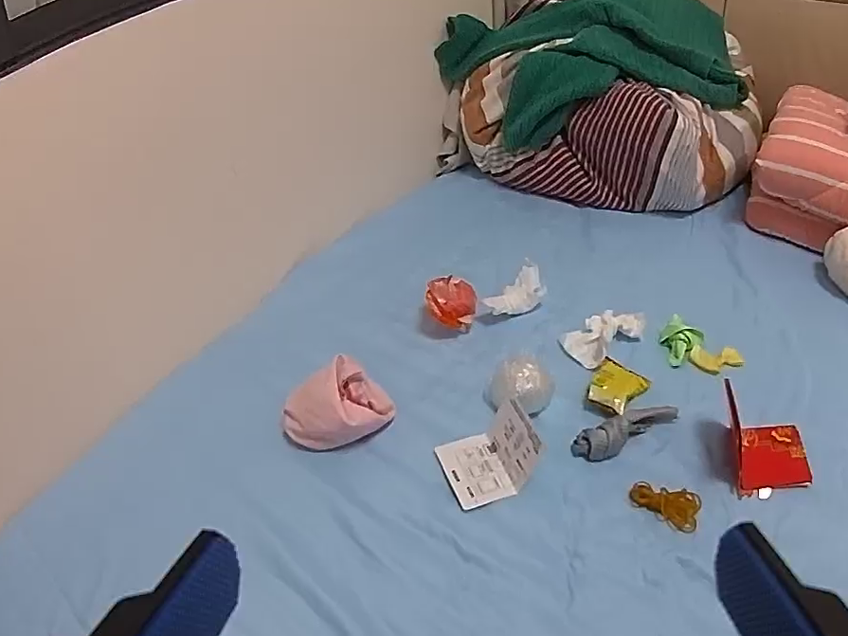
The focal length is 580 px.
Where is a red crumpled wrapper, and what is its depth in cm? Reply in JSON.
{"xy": [450, 302], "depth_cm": 73.6}
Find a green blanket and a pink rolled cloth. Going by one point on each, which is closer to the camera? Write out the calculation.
Green blanket: at (639, 17), depth ≈ 88.5 cm
Pink rolled cloth: at (338, 405), depth ≈ 60.9 cm
Depths: 60.9 < 88.5
Closer: pink rolled cloth
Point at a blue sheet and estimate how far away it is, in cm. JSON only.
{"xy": [379, 608], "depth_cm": 50.2}
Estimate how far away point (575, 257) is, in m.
0.896
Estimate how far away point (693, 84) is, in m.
0.897
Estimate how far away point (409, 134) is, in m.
1.069
